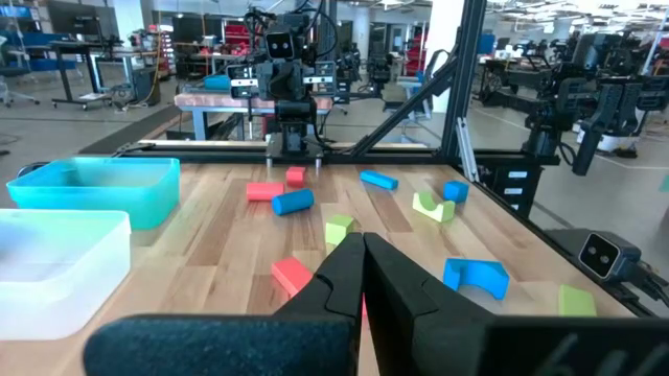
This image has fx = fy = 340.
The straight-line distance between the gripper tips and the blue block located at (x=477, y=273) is 12.3 inches.
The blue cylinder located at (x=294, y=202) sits 20.6 inches from the camera.
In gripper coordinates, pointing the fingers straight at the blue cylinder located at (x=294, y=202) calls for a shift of 3.0 inches left and 5.4 inches down.
